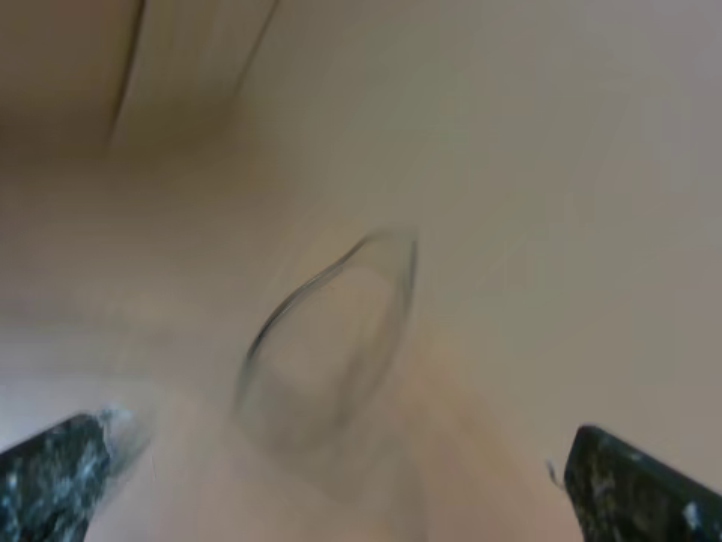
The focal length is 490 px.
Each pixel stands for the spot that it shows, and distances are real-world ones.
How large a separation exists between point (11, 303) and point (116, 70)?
0.173 m

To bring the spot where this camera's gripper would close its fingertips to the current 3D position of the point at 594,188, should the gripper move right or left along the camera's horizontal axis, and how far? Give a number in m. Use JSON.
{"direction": "right", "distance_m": 0.142}

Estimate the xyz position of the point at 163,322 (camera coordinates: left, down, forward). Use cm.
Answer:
(12.0, 3.2, 29.2)

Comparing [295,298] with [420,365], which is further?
[420,365]

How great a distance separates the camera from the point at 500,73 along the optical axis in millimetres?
296

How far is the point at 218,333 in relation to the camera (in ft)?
1.008

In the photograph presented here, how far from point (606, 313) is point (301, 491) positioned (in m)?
0.222

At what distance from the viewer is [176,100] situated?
38.8 cm

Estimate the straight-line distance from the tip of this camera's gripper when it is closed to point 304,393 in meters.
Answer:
0.230

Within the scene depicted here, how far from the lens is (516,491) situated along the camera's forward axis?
0.367 metres

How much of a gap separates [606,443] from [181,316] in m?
0.265

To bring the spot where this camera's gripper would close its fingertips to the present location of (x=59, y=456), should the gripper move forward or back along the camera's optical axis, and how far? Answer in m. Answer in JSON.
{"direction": "back", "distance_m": 0.017}

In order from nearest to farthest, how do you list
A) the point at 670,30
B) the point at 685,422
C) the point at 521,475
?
1. the point at 670,30
2. the point at 685,422
3. the point at 521,475

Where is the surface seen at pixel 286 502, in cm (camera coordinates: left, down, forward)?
(4.3, 13.2, 27.6)

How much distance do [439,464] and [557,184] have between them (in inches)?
8.04

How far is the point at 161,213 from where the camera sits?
1.085ft

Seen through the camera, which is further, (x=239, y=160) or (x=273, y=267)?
(x=239, y=160)

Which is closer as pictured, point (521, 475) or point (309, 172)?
point (521, 475)

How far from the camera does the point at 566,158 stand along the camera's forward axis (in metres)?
0.294

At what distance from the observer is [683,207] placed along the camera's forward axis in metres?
0.270

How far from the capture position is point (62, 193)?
0.983 feet

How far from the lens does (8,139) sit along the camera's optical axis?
298 millimetres

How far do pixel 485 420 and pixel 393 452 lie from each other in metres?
0.095

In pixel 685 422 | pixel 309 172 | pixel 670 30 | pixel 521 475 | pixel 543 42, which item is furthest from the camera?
pixel 309 172

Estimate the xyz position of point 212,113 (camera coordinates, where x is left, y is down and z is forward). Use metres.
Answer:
(0.125, -0.132, 0.406)

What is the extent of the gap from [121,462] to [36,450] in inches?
7.77

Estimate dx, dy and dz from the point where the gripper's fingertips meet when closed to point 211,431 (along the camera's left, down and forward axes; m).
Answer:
(0.081, 0.057, 0.180)
